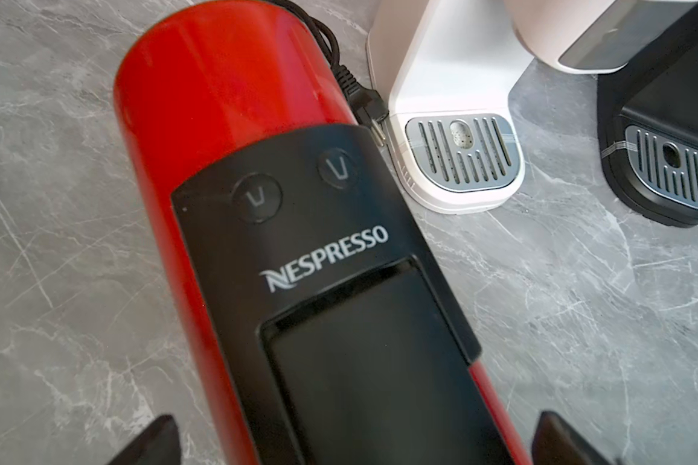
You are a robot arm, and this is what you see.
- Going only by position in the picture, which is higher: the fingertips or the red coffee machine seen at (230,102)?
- In the picture, the red coffee machine seen at (230,102) appears higher than the fingertips.
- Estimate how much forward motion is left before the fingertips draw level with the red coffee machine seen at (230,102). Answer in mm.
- Around 55 millimetres forward.
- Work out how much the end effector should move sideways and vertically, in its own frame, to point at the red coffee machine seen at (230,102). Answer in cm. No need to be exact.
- The gripper should go 4 centimetres left and 6 centimetres up.
